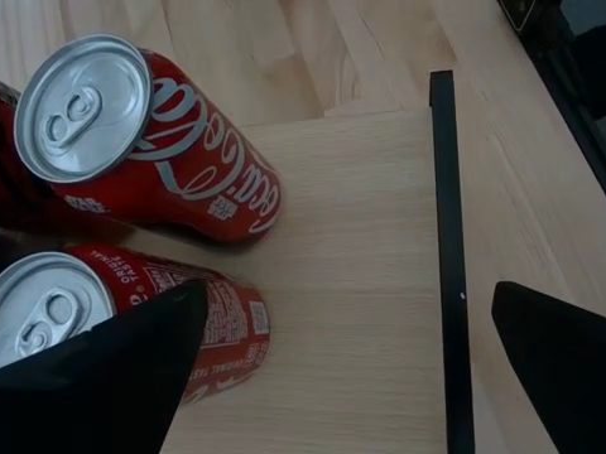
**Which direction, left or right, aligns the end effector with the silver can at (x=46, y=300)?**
left

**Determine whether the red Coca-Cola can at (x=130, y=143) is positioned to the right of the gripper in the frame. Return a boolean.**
false

